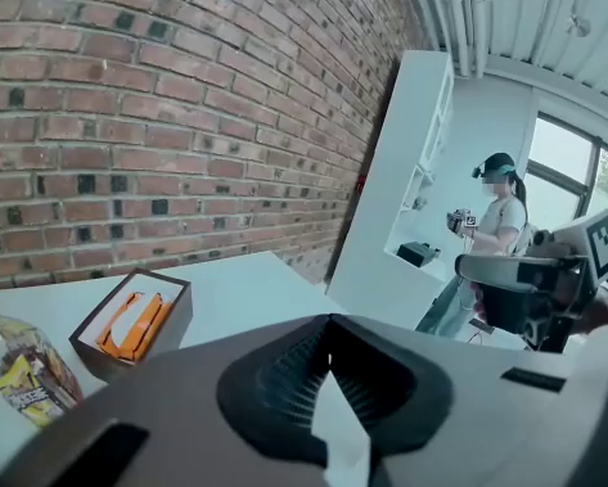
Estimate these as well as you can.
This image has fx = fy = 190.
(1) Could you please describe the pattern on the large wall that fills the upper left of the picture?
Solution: It has rows of reddish bricks with some dark ones scattered among them, separated by lighter mortar lines.
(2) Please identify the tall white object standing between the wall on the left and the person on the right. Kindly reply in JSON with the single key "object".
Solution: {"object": "shelving unit"}
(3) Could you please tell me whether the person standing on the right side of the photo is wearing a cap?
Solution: Yes, they are.
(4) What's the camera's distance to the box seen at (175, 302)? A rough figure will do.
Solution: around 0.30 m
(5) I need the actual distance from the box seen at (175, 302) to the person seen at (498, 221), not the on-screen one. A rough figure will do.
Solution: around 1.41 m
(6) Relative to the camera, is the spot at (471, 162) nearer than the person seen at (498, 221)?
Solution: no
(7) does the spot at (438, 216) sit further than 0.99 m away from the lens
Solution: yes
